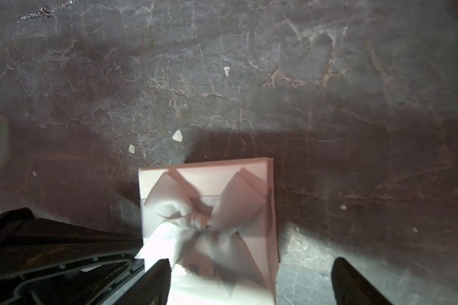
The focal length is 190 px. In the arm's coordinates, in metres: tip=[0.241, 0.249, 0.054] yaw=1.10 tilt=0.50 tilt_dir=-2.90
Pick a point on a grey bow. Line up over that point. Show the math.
Grey bow: at (212, 230)
Spot straight below the gripper: (252, 266)
Gap right in the picture ≈ -0.021 m
Gap up in the picture ≈ 0.016 m
Picture right, in the arm's axes = (cos(yaw), sin(yaw)) = (cos(1.10), sin(1.10)) = (0.454, 0.891)
Picture up, in the arm's axes = (-sin(yaw), cos(yaw)) = (-0.891, 0.454)
Move = gap right × picture right + gap up × picture up = -0.021 × (0.454, 0.891) + 0.016 × (-0.891, 0.454) = (-0.024, -0.011) m
Target = tip + move = (0.241, 0.249) + (-0.024, -0.011) = (0.217, 0.238) m
Distance to move = √((-0.024)² + (-0.011)²) = 0.026 m
Already lined up (within 0.02 m)? 0.026 ≥ 0.02, so no
